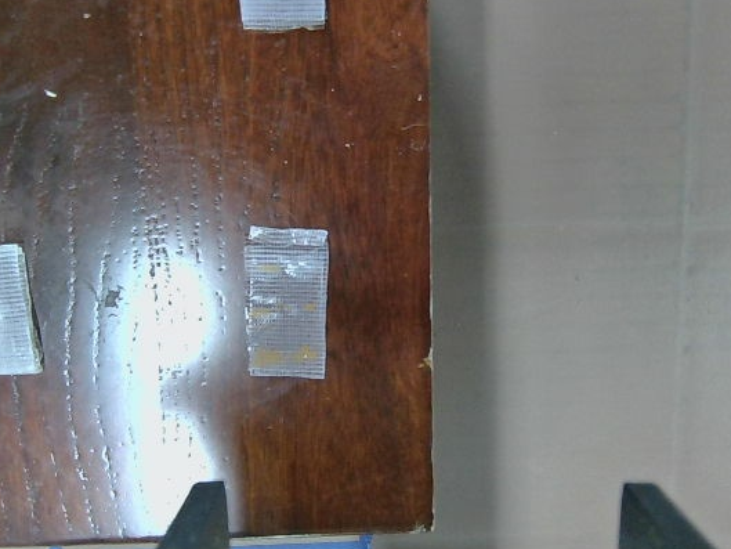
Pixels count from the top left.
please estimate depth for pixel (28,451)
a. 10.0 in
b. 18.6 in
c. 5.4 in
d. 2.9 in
a. 10.0 in
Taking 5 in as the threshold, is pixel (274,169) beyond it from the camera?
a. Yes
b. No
a. Yes
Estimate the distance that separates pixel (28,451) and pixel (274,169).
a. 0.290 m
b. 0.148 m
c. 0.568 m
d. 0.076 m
b. 0.148 m
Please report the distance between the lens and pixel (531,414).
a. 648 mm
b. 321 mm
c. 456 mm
c. 456 mm
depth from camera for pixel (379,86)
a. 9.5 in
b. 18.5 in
a. 9.5 in
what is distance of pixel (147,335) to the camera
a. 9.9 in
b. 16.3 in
a. 9.9 in
